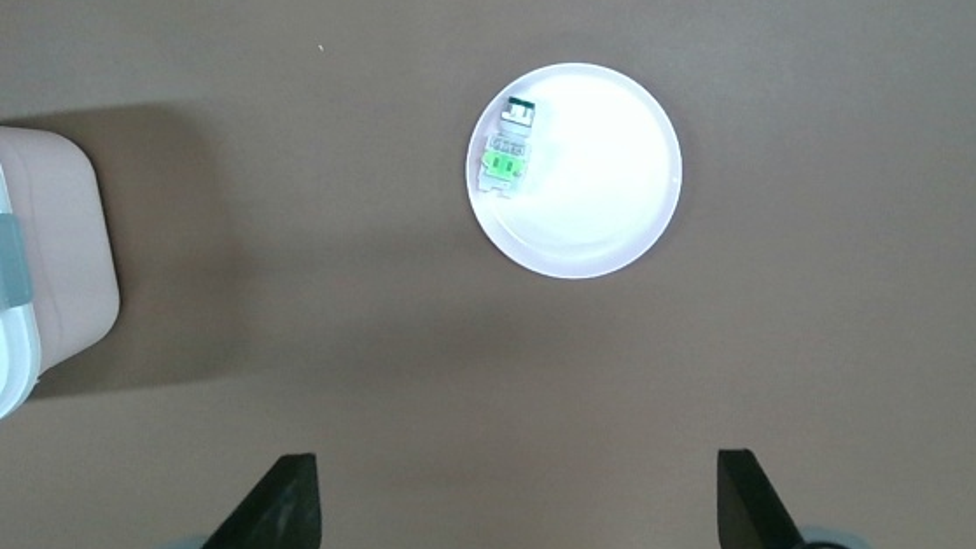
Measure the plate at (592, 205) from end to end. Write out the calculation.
Physical span ~ 18.5 cm
Endpoints: (498, 246), (650, 94)
Span in the image = sqrt((650 - 498)**2 + (246 - 94)**2) = 215 px
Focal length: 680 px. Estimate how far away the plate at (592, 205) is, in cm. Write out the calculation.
Distance = focal length * physical span / span in the image = 680 * 18.5 / 215 = 58.5 cm
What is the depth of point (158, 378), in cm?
62.8
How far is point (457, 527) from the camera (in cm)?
63.9
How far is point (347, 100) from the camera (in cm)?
59.3
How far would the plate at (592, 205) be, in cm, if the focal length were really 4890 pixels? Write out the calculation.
Distance = focal length * physical span / span in the image = 4890 * 18.5 / 215 = 420.8 cm
